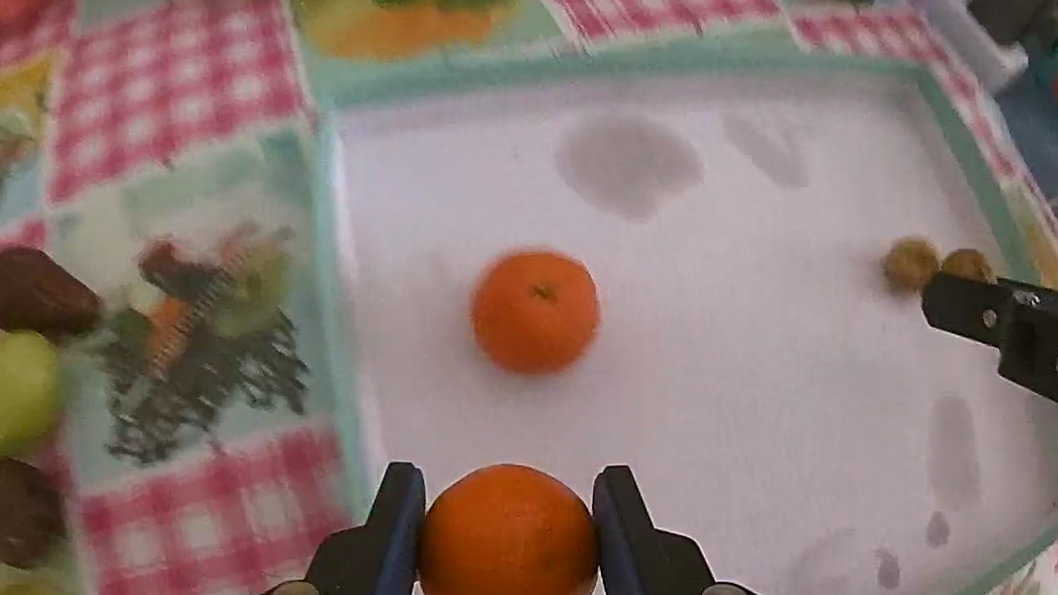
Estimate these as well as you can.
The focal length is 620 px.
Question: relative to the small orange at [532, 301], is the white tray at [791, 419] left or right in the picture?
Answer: right

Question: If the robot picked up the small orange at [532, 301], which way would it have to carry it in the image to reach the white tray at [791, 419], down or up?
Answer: down

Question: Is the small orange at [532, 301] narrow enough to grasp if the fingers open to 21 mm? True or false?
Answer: False

